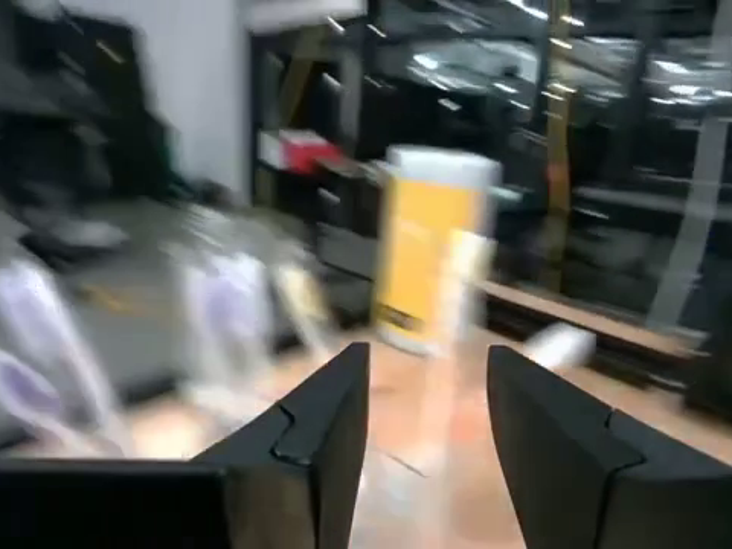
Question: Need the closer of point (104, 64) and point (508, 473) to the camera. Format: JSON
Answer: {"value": "point (508, 473)"}

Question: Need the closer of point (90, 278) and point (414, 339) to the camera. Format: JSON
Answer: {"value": "point (414, 339)"}

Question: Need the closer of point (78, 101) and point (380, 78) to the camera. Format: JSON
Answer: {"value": "point (78, 101)"}

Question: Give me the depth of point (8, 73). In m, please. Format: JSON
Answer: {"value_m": 2.93}

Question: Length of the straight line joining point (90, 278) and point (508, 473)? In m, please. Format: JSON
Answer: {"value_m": 3.41}

